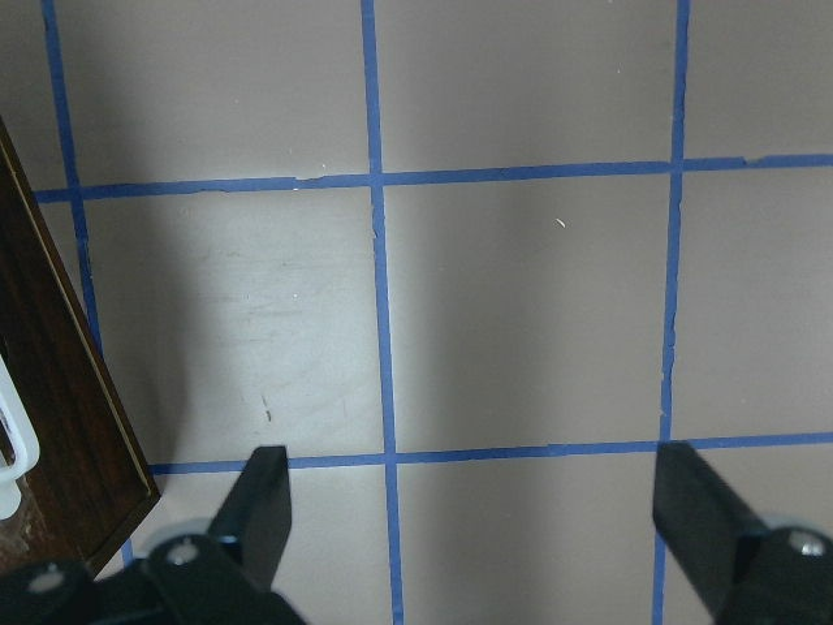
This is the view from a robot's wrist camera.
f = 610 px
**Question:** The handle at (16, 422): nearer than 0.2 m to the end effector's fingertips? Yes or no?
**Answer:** no

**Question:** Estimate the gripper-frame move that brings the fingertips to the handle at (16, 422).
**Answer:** 0.246 m left; 0.061 m down; 0.166 m forward

